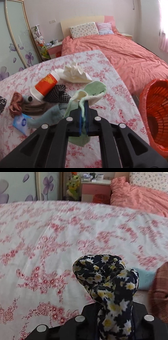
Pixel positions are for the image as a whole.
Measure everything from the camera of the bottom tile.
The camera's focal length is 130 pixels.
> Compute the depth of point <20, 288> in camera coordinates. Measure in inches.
I'd say 6.0 in.
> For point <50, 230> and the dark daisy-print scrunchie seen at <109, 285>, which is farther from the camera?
My answer is point <50, 230>.
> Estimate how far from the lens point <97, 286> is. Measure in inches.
Estimated at 3.6 in.
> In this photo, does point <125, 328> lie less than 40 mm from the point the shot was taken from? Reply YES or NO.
NO
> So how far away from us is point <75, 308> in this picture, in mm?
Depth: 137 mm.
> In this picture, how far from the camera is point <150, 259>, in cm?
It's 18.9 cm away.
